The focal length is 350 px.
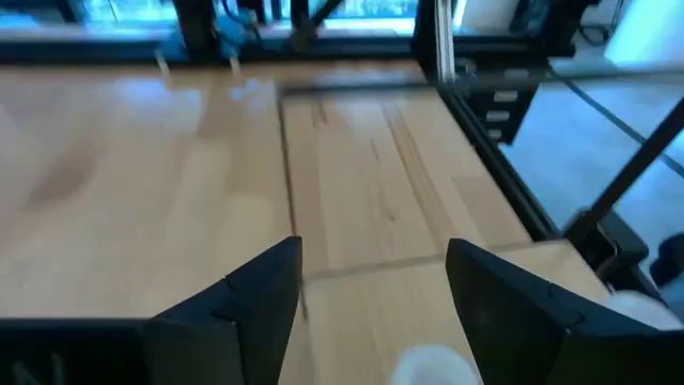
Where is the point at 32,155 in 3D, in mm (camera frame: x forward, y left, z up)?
(377, 345, 44)

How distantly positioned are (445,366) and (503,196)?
0.267 metres

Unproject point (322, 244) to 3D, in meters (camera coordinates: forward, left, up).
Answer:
(0.306, 0.020, -0.043)

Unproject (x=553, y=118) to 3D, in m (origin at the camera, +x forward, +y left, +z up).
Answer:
(2.036, -1.233, 0.461)

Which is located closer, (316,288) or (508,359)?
(508,359)

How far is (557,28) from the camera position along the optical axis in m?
0.585

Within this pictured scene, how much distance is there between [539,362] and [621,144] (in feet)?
7.656

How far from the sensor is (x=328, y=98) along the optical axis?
1.619ft

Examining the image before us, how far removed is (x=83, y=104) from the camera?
458 millimetres

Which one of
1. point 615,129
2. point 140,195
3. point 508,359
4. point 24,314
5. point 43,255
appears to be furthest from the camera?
point 615,129

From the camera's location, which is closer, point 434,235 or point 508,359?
point 508,359

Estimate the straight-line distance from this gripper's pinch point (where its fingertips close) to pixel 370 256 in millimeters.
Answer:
192

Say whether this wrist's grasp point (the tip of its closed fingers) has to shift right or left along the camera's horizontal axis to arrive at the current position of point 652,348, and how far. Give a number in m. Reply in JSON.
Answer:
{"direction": "right", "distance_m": 0.027}

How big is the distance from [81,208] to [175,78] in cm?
27.2

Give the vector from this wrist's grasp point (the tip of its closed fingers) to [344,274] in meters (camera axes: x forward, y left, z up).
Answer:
(0.121, 0.011, -0.033)

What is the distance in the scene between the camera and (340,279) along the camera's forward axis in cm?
22.8

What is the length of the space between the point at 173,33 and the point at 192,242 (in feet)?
1.407

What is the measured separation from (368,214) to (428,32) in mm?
367

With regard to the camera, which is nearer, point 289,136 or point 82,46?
point 289,136

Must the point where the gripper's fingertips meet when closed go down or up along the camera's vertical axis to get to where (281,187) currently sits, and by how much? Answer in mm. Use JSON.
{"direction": "up", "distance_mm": 27}

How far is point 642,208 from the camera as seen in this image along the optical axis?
59.23 inches

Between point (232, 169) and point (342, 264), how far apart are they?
16.9 centimetres

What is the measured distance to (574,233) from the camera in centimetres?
26.5

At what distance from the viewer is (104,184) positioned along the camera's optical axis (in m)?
0.349

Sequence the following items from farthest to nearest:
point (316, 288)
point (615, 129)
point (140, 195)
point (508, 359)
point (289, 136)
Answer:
point (615, 129) > point (289, 136) > point (140, 195) > point (316, 288) > point (508, 359)

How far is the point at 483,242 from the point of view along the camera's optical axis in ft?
1.031

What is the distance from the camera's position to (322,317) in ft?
0.687
